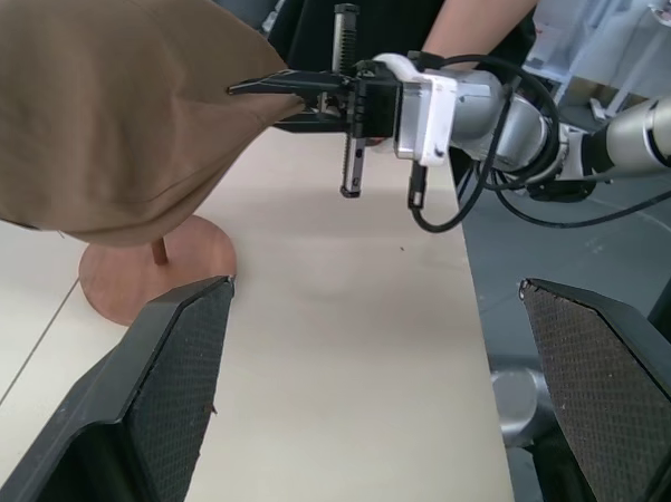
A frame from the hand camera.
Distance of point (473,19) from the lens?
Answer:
52.1 cm.
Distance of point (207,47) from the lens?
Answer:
25.1 cm.
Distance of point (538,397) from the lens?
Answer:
48.1 cm.
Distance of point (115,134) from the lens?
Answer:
22.5 cm.
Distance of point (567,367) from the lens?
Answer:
8.5 cm.
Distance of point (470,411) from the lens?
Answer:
36.7 cm.
